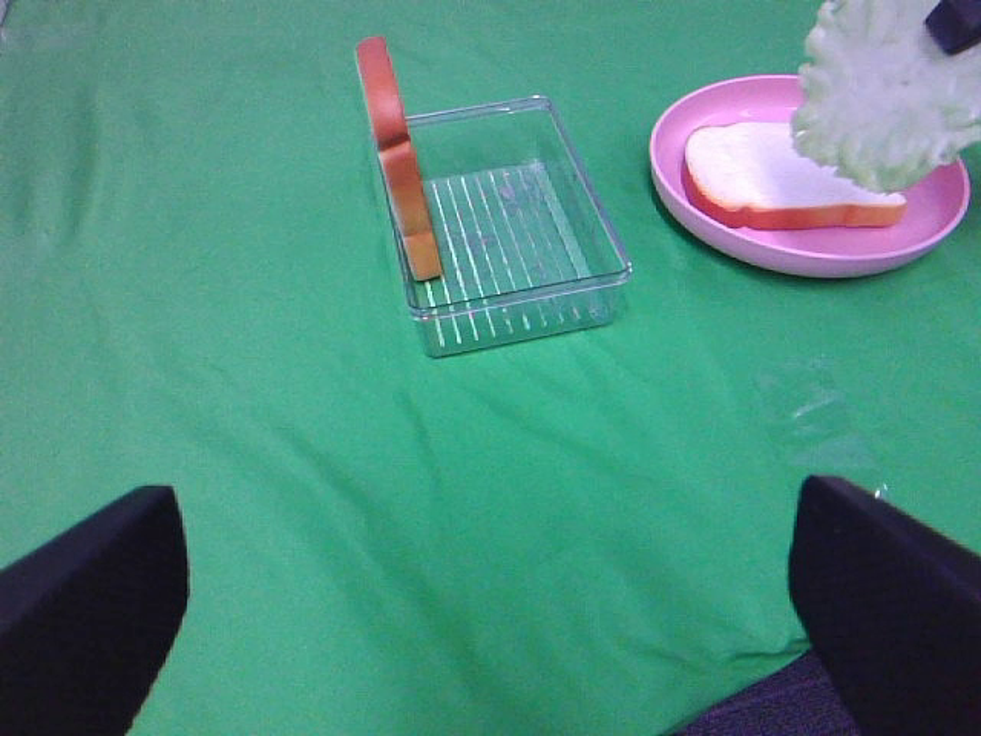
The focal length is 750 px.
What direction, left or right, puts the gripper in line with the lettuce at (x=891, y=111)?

Pretty sure it's right.

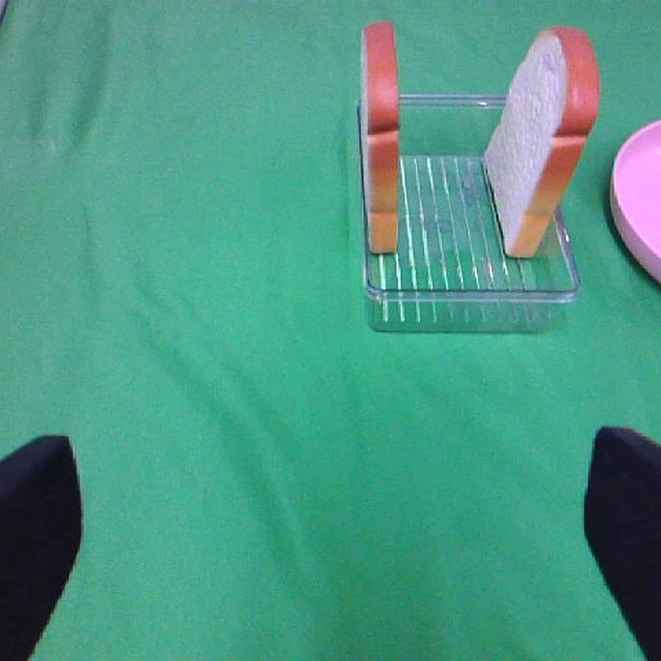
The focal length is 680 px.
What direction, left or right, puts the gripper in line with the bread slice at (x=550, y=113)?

Pretty sure it's right.

